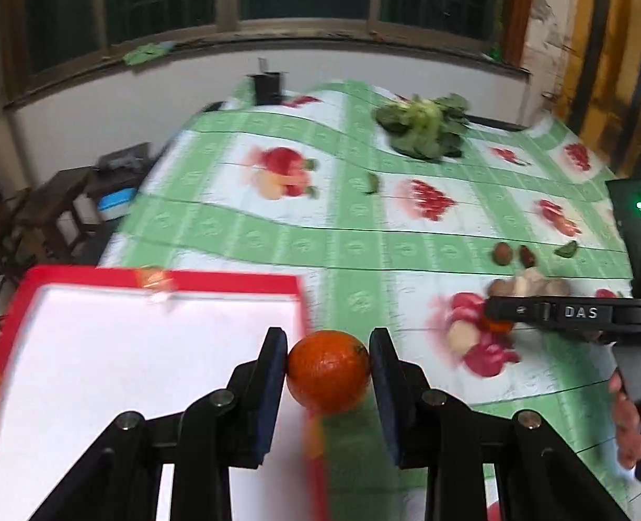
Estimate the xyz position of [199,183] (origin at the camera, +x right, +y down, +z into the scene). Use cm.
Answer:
(-13.7, -8.7, 34.2)

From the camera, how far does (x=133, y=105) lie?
116.3 cm

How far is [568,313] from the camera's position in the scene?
14.4cm

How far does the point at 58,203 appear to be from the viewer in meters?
0.884

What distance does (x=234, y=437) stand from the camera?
71mm

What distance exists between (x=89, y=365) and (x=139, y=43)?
1.573 metres

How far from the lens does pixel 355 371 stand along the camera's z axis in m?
0.114

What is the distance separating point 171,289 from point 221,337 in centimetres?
5.6

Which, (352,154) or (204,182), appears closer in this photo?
(204,182)

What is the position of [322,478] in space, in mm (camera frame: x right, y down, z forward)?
(1, 118, 146)

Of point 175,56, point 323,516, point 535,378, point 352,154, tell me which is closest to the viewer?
point 323,516

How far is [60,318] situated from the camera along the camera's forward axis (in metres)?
0.215

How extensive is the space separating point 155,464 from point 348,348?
82mm

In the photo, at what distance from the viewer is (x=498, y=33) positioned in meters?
1.040

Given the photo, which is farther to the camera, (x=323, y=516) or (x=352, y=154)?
(x=352, y=154)

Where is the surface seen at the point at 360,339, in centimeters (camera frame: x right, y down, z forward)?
(3.1, 6.1, 24.4)

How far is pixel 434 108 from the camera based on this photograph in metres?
0.460

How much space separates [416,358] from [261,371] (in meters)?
0.169

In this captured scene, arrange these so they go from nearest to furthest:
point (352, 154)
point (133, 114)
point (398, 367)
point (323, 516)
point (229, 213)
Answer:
point (398, 367)
point (323, 516)
point (229, 213)
point (352, 154)
point (133, 114)

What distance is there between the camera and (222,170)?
0.358 metres

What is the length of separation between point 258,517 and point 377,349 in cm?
13.6

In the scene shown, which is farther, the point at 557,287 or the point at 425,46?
the point at 425,46

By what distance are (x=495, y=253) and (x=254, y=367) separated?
0.287m
